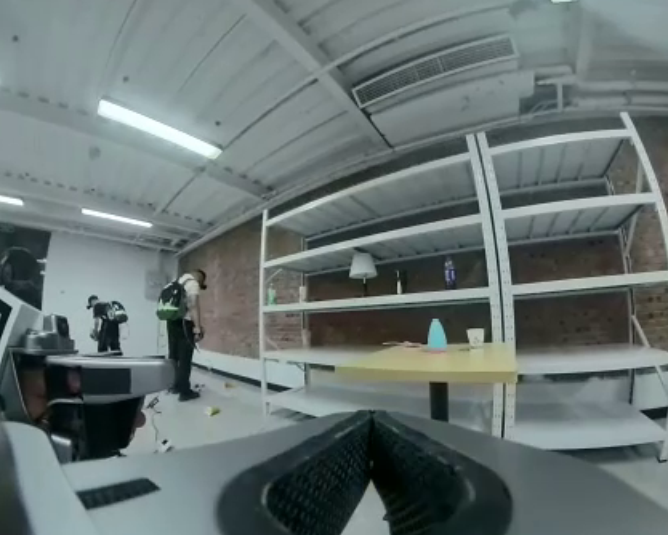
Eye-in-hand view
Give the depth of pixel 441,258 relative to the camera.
about 192.7 centimeters
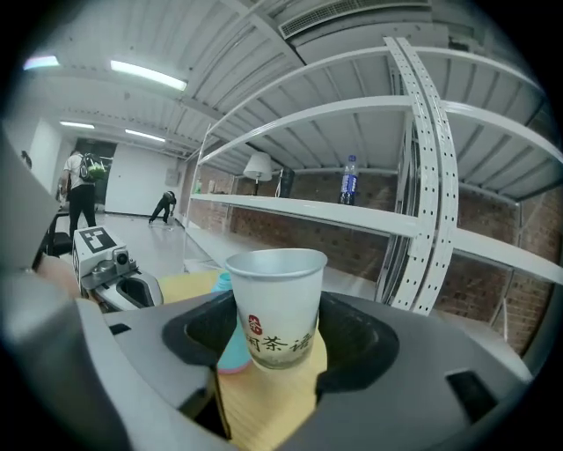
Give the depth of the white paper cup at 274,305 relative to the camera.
about 6.6 centimeters
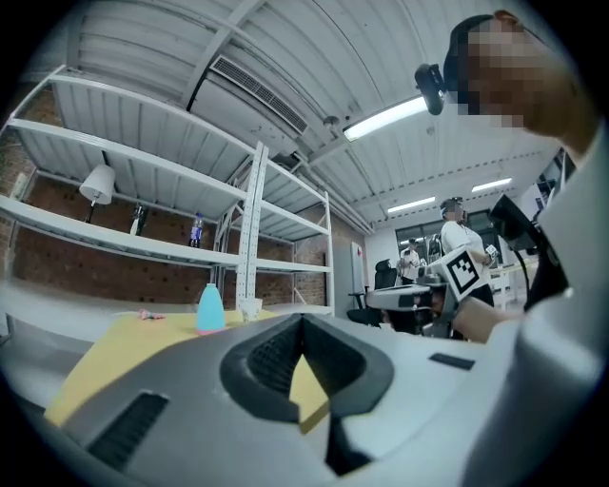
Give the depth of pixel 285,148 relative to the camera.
about 170.6 centimeters
